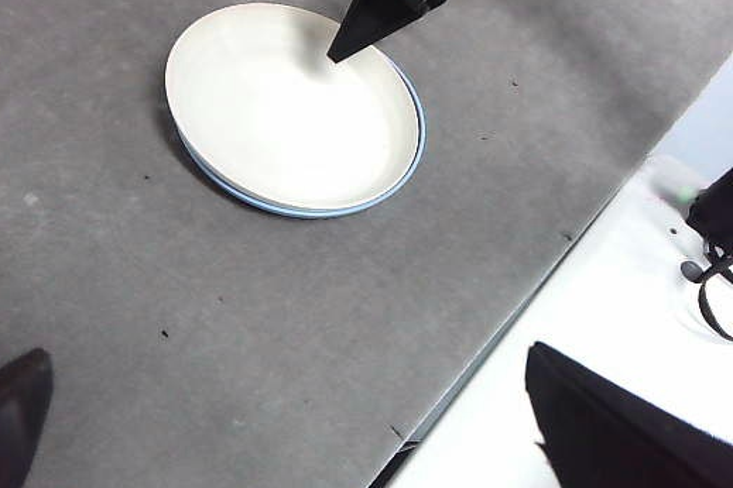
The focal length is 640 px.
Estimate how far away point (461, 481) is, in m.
0.395
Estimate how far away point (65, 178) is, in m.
0.458
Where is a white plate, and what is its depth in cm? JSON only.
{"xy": [314, 137], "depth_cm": 50.6}
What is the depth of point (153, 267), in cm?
43.3
